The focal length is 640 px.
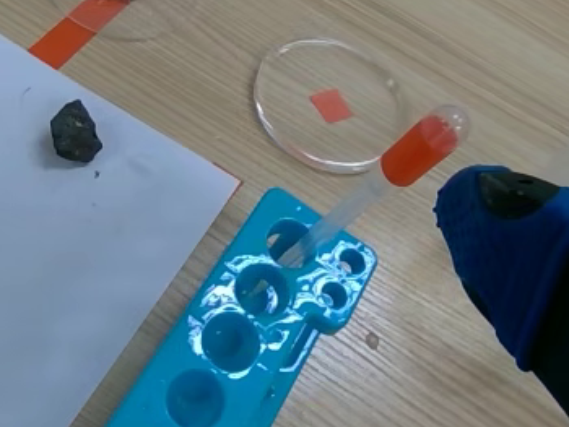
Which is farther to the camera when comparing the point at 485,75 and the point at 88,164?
the point at 485,75

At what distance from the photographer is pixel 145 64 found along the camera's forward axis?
340mm

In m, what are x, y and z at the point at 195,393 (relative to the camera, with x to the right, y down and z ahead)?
(-0.028, 0.057, 0.205)

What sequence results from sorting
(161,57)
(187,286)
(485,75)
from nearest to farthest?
(187,286) < (161,57) < (485,75)

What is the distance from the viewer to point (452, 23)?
0.428m

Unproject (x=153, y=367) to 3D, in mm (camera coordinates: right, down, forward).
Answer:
(-41, 48, 201)

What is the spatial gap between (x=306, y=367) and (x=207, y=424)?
0.318ft

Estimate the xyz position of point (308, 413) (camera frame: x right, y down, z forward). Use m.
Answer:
(0.010, 0.086, 0.281)

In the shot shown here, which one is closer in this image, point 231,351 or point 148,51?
point 231,351

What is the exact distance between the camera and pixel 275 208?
0.239 m

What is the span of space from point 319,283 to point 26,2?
23.4 centimetres

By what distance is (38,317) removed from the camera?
0.870ft

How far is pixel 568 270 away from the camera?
9.1 centimetres

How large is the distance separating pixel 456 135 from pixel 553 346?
0.271ft

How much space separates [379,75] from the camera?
386 millimetres

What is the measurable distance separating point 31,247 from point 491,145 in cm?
26.6

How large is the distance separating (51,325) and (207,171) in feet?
0.347

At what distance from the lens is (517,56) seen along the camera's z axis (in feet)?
1.415

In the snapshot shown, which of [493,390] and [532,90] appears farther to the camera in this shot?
[532,90]

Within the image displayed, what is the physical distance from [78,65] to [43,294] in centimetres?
12.7

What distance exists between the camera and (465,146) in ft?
1.250

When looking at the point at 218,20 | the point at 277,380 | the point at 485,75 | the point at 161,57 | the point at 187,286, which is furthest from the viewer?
the point at 485,75

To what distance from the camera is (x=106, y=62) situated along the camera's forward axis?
13.11 inches
